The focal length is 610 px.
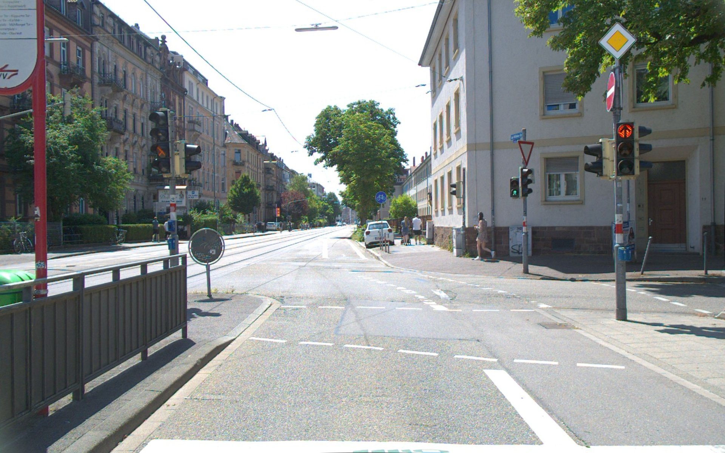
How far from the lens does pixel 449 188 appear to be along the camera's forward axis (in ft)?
94.0

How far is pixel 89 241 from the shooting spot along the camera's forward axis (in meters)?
38.1

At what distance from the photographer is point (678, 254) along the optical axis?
2048 centimetres

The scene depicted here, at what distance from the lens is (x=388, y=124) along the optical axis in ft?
206

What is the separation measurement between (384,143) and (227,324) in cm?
4537

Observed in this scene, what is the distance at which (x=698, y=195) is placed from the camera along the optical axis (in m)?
20.4

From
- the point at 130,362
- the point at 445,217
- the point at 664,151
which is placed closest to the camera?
the point at 130,362

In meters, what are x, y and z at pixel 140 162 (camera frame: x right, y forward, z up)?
(-22.63, 60.48, 5.71)

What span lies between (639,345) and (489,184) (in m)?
15.6

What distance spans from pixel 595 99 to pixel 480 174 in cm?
473

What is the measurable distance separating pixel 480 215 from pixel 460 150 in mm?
3825

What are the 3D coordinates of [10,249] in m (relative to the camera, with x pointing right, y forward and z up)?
(-17.96, 30.58, -1.27)

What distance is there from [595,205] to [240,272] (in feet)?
41.3

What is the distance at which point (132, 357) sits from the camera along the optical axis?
5.73m

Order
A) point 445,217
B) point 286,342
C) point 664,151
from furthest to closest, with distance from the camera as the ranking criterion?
point 445,217 > point 664,151 > point 286,342

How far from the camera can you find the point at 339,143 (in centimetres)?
6064

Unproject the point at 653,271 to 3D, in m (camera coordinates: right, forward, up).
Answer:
(7.77, 16.63, -1.28)

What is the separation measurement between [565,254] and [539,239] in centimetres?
106

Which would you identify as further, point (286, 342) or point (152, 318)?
point (286, 342)

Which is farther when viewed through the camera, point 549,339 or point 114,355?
point 549,339

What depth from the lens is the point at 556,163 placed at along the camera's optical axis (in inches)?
883

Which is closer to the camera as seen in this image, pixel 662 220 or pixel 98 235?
pixel 662 220

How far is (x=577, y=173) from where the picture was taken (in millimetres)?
22108
